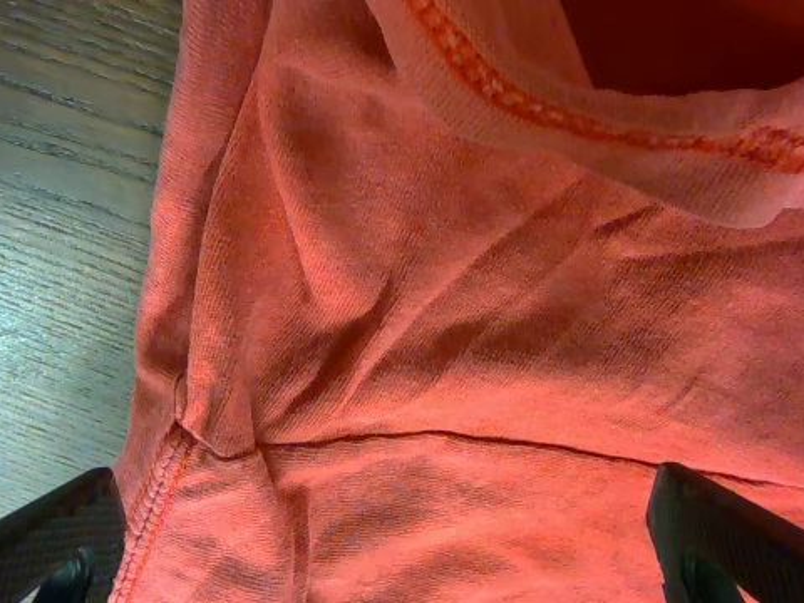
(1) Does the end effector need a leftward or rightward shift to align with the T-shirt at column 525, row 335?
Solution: Easy: right.
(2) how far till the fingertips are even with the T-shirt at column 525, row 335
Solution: About 2.8 centimetres along the axis.
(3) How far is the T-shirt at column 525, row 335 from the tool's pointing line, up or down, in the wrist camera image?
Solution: 1.6 centimetres up in the wrist view.
